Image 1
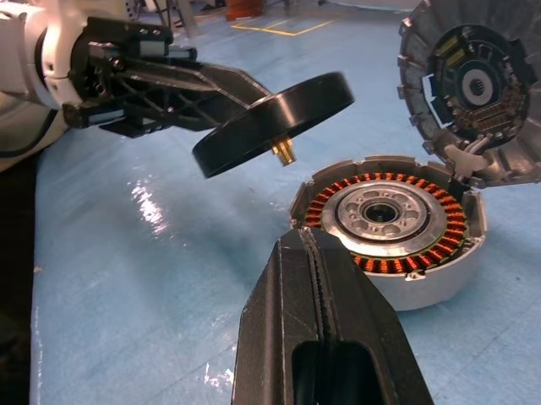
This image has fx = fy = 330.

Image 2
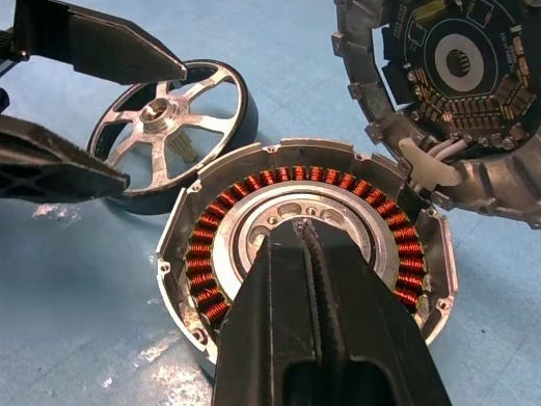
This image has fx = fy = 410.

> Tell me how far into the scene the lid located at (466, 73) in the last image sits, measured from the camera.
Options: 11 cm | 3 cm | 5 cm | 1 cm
11 cm
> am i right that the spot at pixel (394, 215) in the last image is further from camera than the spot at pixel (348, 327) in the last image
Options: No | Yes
Yes
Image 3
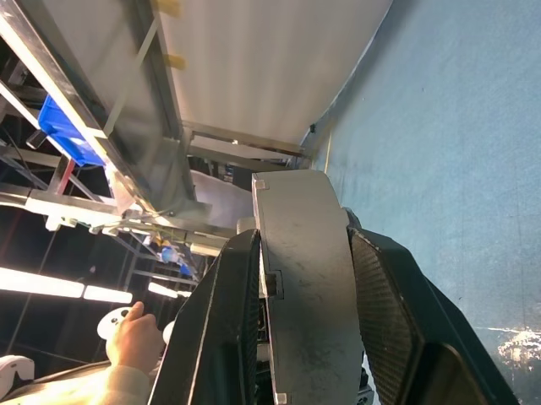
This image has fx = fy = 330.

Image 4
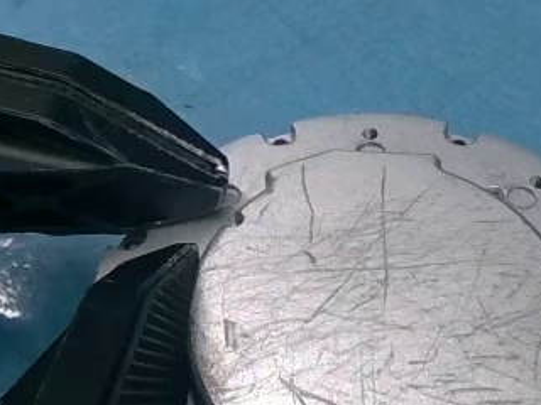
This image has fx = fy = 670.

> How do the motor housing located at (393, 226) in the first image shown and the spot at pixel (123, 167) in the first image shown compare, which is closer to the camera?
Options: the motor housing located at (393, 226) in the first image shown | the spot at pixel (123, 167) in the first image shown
the motor housing located at (393, 226) in the first image shown
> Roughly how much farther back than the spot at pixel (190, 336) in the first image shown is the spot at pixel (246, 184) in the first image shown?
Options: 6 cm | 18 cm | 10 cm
10 cm
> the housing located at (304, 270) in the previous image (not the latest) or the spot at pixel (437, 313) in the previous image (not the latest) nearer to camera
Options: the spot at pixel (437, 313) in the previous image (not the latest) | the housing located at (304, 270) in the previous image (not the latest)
the spot at pixel (437, 313) in the previous image (not the latest)
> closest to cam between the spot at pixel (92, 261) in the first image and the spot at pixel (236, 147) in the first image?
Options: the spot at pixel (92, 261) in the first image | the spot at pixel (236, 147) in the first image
the spot at pixel (236, 147) in the first image
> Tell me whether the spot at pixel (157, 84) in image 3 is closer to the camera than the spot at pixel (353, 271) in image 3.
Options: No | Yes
No
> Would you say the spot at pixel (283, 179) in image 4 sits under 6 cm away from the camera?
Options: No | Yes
No
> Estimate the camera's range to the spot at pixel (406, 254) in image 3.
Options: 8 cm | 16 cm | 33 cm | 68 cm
8 cm
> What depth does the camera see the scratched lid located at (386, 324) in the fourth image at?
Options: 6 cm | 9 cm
9 cm
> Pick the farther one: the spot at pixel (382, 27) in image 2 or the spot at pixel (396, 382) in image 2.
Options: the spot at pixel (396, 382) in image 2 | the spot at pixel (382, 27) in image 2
the spot at pixel (382, 27) in image 2
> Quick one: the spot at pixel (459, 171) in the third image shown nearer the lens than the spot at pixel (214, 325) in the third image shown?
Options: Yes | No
No
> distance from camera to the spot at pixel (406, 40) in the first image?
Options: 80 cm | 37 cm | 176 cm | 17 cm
17 cm
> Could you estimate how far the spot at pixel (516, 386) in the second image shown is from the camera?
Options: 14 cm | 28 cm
14 cm
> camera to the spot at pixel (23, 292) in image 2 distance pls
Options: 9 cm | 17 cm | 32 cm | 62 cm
17 cm
